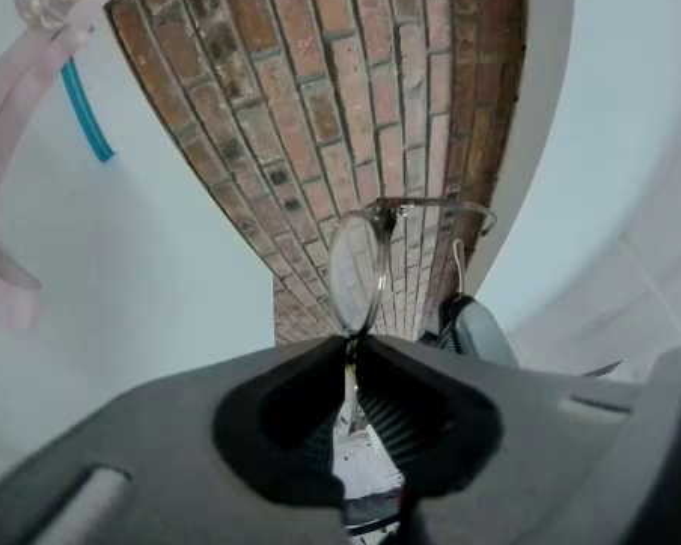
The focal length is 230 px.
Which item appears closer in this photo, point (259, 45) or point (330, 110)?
point (259, 45)

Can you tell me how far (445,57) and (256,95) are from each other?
13.55 inches

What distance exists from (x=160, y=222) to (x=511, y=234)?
78.7cm

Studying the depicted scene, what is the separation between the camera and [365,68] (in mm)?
278

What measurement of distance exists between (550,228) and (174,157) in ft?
3.053

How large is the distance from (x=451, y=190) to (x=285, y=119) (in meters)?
0.467

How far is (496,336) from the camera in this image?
12.1cm

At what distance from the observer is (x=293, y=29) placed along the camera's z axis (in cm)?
21.3

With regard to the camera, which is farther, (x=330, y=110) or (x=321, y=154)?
(x=321, y=154)

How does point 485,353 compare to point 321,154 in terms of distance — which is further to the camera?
point 321,154

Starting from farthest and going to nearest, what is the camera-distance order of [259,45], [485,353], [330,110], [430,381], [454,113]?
[454,113], [330,110], [259,45], [485,353], [430,381]

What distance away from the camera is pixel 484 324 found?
124 mm

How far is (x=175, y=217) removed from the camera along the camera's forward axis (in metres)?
0.315

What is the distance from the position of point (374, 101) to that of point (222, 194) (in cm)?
35.2

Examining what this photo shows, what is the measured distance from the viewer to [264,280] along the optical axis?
23.45 inches

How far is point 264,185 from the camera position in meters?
0.429

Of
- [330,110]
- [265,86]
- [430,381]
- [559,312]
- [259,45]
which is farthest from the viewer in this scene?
[559,312]

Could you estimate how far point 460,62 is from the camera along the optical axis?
0.278 m

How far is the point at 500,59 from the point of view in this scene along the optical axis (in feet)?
0.879

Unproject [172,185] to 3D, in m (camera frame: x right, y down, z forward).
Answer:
(-0.278, -0.130, 0.310)

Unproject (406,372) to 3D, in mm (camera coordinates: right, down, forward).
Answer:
(23, 36, 79)

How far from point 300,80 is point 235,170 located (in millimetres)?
206

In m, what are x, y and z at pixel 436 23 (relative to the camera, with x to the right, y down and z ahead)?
(0.157, -0.408, 0.219)
